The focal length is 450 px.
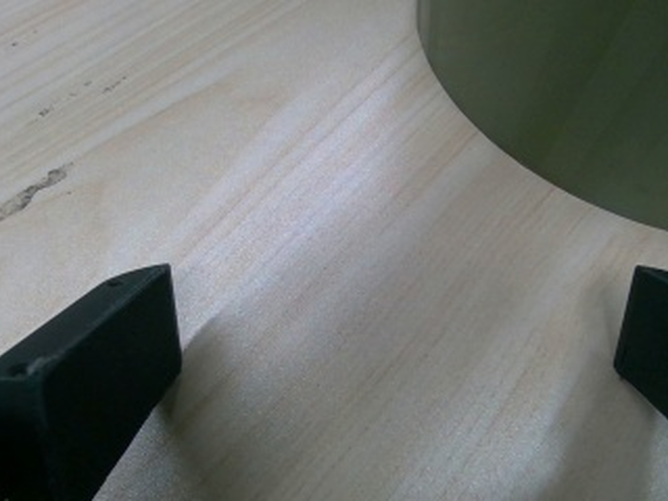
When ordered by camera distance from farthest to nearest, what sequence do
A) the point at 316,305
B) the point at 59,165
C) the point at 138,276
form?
the point at 59,165
the point at 316,305
the point at 138,276

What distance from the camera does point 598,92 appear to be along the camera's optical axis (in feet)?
0.285

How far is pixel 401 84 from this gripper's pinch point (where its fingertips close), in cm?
5.9

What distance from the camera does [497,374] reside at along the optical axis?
9.3cm

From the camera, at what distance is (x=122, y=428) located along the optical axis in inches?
2.79

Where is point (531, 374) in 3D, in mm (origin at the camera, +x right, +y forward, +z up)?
(42, 93, -26)

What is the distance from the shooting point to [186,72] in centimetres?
13.8

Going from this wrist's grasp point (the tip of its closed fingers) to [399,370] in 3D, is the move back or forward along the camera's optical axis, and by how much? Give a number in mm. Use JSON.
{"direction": "back", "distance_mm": 18}

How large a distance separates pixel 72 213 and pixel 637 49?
0.419 feet

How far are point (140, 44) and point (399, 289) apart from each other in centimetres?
11.2

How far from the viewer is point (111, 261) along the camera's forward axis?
110mm

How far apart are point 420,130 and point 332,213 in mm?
35

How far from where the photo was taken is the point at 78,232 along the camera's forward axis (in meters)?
0.114

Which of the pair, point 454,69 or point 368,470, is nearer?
point 368,470

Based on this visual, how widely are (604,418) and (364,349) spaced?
0.051 meters

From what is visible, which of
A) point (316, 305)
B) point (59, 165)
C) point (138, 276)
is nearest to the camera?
point (138, 276)

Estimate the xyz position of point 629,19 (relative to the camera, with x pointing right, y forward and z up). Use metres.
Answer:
(0.050, 0.074, 0.039)

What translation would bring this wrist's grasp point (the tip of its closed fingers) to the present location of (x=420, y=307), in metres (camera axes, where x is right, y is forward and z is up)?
(0.004, -0.012, -0.005)

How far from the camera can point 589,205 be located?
0.110 m

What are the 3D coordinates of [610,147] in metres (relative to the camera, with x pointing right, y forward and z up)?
(0.060, 0.094, 0.022)

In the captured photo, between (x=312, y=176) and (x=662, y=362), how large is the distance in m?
0.085

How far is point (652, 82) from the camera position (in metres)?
0.078

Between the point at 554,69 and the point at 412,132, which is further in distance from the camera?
the point at 412,132

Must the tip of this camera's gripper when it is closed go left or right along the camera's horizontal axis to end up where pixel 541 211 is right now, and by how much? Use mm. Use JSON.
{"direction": "right", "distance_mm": 36}

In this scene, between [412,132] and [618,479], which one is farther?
[412,132]

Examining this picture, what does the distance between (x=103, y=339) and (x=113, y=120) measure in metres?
0.086

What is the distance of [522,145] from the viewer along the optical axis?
11.2 centimetres
